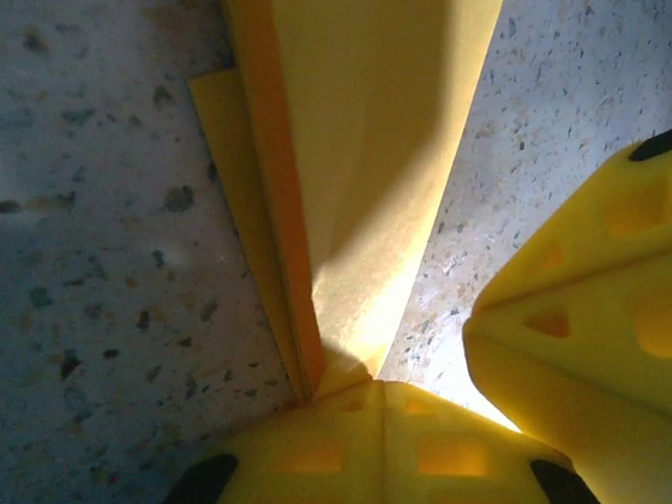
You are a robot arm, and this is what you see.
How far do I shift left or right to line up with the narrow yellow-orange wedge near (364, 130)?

0.3 cm left.

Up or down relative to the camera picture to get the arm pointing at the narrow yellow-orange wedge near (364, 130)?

Up.

